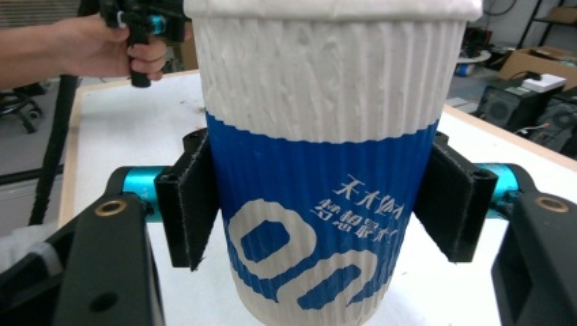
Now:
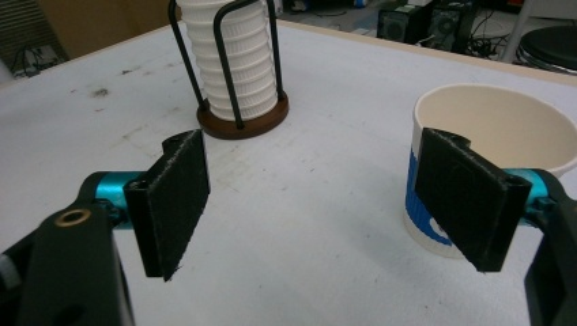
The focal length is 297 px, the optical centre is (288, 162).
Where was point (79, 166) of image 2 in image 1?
hidden
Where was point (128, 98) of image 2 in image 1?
hidden
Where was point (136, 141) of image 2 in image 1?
hidden
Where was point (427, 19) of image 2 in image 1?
[541, 107]
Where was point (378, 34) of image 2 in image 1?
[479, 109]
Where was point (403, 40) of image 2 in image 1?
[507, 122]
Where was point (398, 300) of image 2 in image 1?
out of view
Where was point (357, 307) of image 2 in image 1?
out of view
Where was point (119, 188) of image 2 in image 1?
on the gripper
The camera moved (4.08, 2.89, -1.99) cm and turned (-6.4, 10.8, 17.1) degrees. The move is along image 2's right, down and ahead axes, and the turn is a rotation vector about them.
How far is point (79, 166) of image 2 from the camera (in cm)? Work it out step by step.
In image 1: hidden, so can't triangulate
Depth by eye ≈ 30.6 cm
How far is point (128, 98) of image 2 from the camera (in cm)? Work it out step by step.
In image 1: hidden, so can't triangulate
Depth by eye ≈ 40.9 cm
